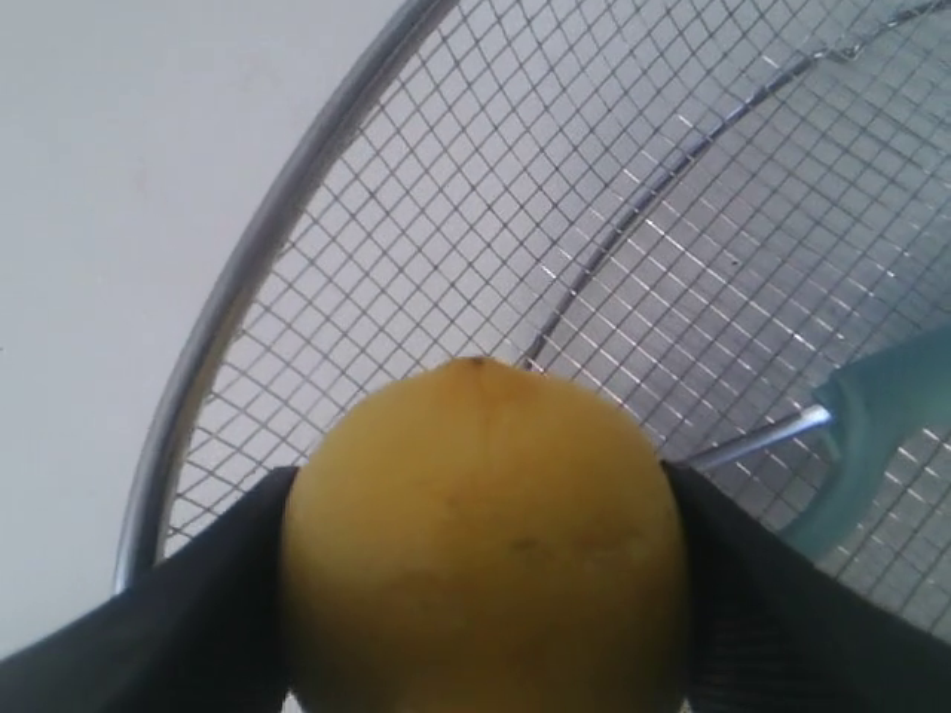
- What's the distance between the gripper's fingertips and the lemon seen at (485, 548)?
- ~38 millimeters
